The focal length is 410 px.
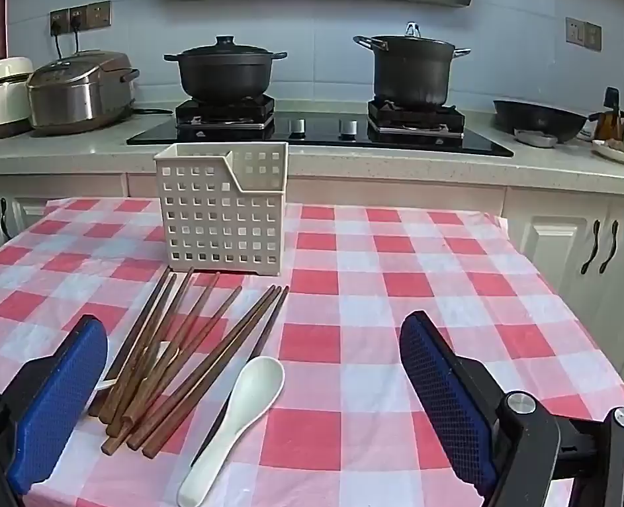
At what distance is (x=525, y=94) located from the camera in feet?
3.865

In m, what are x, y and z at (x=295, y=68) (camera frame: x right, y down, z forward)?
(-0.040, -0.565, 1.164)

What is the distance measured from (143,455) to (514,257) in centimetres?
53.5

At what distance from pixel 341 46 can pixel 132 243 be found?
91.8 centimetres

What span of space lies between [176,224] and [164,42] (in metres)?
0.962

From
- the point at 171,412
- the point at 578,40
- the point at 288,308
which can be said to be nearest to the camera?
the point at 171,412

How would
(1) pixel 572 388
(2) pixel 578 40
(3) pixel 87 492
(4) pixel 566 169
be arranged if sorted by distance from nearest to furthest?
1. (3) pixel 87 492
2. (1) pixel 572 388
3. (4) pixel 566 169
4. (2) pixel 578 40

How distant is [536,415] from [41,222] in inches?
29.73

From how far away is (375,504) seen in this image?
0.230m

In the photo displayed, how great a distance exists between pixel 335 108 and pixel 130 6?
0.759m

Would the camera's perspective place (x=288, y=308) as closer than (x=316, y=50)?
Yes

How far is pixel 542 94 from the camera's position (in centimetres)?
117.2

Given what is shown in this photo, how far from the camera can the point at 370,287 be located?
0.480 m

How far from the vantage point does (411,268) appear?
1.711 ft

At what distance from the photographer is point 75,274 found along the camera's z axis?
0.462 metres

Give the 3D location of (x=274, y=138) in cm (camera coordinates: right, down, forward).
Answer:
(-7.0, -22.4, 77.6)

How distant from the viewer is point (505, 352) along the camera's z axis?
36.9 cm

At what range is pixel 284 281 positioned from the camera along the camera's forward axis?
482 mm

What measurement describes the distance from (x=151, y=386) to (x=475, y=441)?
10.99 inches

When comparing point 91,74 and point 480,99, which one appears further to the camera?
point 480,99

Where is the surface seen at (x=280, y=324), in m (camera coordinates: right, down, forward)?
(-0.030, 0.072, 0.406)

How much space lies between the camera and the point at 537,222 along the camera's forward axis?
0.760 m

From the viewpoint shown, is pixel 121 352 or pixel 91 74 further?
pixel 91 74
